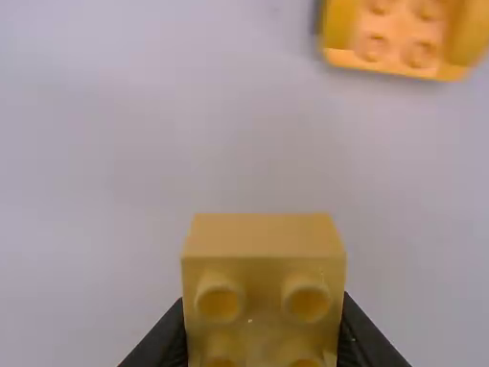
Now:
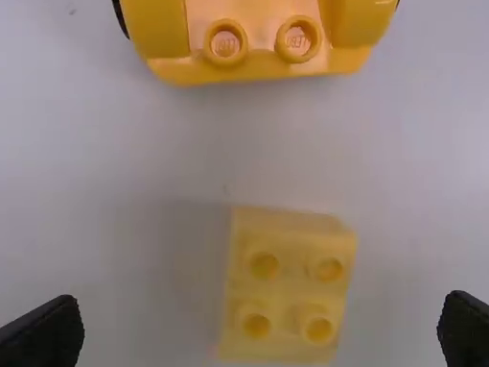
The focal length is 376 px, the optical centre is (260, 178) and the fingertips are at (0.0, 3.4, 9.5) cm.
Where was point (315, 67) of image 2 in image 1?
[428, 73]
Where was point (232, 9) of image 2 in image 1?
[383, 26]
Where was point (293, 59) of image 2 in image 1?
[415, 65]
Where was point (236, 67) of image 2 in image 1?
[376, 62]
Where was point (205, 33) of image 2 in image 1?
[363, 38]
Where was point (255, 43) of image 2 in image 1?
[392, 50]
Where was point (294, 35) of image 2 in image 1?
[420, 50]
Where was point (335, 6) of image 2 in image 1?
[452, 36]
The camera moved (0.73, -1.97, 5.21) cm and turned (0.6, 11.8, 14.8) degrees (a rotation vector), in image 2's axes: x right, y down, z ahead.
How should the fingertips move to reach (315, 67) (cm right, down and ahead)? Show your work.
In image 1: (428, 73)
Lens distortion: small, but there's too little parallax to triangulate reliably
Depth by eye ≈ 8.6 cm
Right of the camera = (x - centre x) * depth / focal length = (315 - 260) * 8.6 / 376 = 1.3 cm
Down from the camera = (y - centre y) * depth / focal length = (67 - 178) * 8.6 / 376 = -2.5 cm
From the fingertips = (right, down, depth) - fingertips = (1.3, -2.5, 8.6) - (0.0, 3.4, 9.5) = (1.3, -5.9, -0.9) cm
Between the fingers? no
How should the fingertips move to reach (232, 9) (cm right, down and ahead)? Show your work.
In image 1: (383, 26)
Lens distortion: small
Without the rotation = (383, 26) rotated by (-0.6, -11.8, -14.8) degrees = (262, 20)
Parallax in x = 262 - 232 = 30 px
Pixels from centre = 262 - 260 = 2 px
Depth = (focal length * move right - pixels from centre * move ahead) / parallax = (376 * 0.73 - 2 * 5.21) / 30 = (274.48 - 10.42) / 30 = 264.06 / 30 = 8.8 cm
Right of the camera = (x - centre x) * depth / focal length = (232 - 260) * 8.8 / 376 = -0.7 cm
Down from the camera = (y - centre y) * depth / focal length = (9 - 178) * 8.8 / 376 = -4.0 cm
From the fingertips = (right, down, depth) - fingertips = (-0.7, -4.0, 8.8) - (0.0, 3.4, 9.5) = (-0.7, -7.4, -0.7) cm
Between the fingers? no
